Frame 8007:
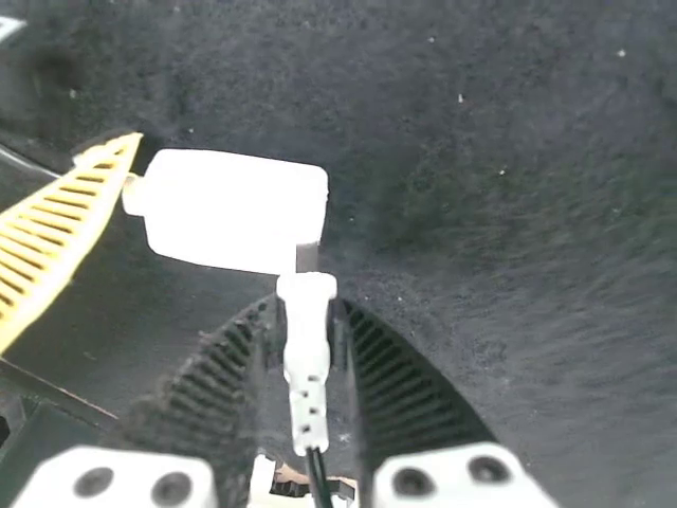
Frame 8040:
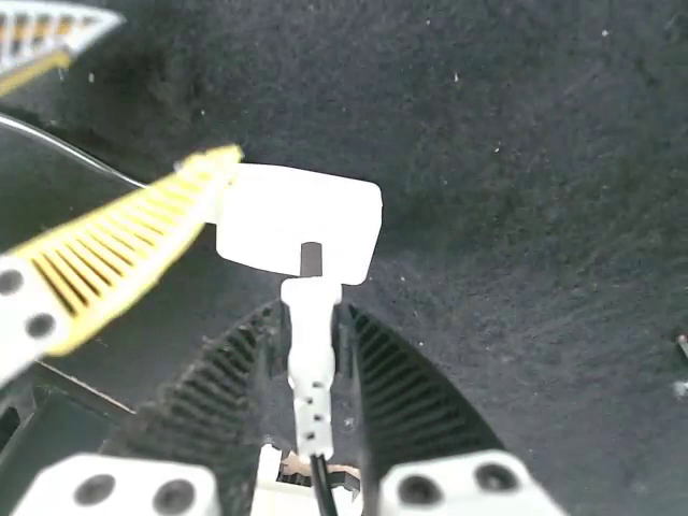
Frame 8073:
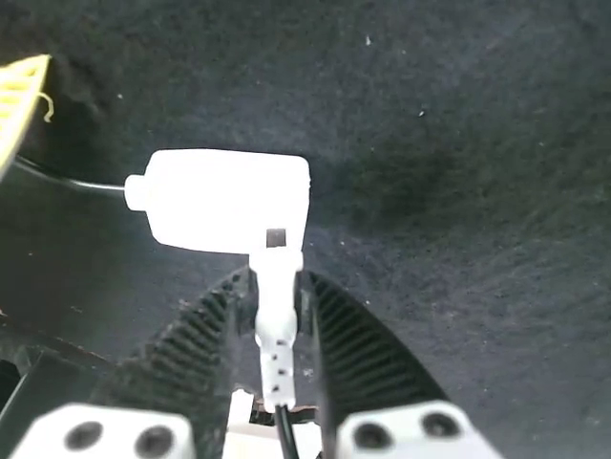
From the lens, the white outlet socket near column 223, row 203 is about 5in away.
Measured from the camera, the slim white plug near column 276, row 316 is 5in away.
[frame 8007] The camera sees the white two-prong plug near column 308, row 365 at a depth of 5in.
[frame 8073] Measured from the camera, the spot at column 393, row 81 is 5in away.
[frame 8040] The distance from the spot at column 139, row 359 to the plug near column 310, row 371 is 5in.
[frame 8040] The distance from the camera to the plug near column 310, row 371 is 5in.
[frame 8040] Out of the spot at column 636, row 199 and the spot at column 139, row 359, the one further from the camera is the spot at column 139, row 359.
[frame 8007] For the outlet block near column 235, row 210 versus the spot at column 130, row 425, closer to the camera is the spot at column 130, row 425.
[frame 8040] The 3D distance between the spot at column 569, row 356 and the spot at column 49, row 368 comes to 9in.
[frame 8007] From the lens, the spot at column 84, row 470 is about 3in away.
